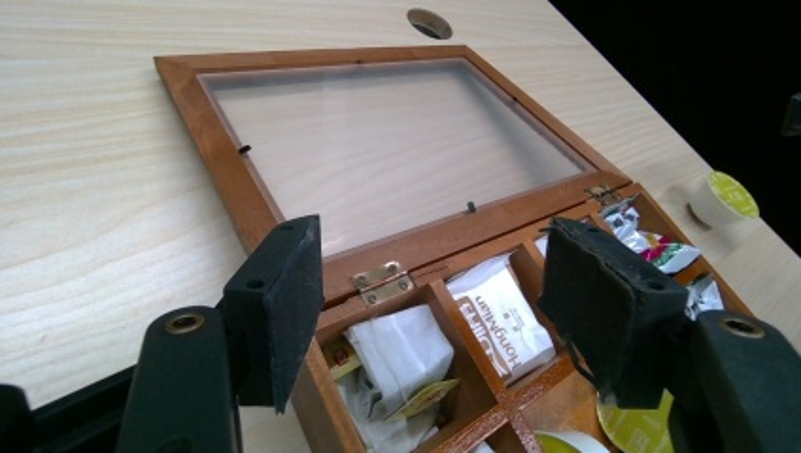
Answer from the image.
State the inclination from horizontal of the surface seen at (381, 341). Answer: approximately 13 degrees
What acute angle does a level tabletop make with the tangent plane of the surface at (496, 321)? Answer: approximately 4 degrees
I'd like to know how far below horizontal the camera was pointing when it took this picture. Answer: approximately 51 degrees
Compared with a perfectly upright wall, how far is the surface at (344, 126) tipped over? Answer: approximately 89 degrees
